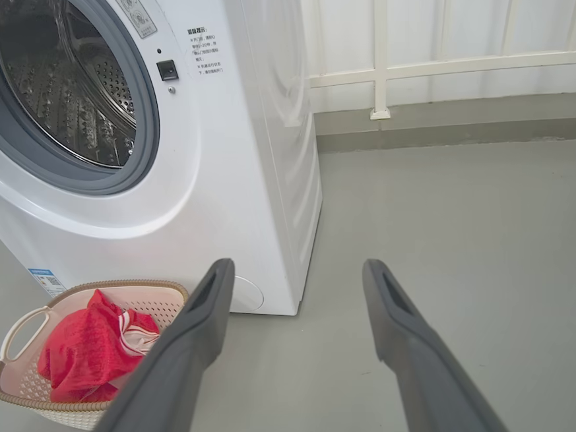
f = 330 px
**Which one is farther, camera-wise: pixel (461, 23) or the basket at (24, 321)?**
pixel (461, 23)

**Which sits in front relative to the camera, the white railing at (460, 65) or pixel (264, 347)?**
pixel (264, 347)

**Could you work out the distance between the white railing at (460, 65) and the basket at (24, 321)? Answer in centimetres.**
119.5

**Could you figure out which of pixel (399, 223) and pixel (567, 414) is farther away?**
pixel (399, 223)

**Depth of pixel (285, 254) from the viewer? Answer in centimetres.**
49.6

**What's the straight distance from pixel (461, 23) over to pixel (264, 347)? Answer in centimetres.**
100.6

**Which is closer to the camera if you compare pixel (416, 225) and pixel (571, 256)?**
pixel (571, 256)

